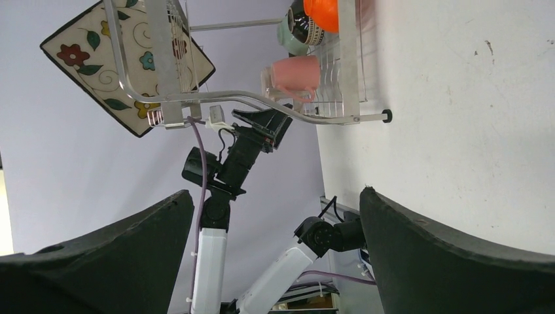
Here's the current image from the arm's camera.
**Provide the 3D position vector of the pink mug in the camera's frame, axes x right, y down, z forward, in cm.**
(3.9, -19.8, 63.8)

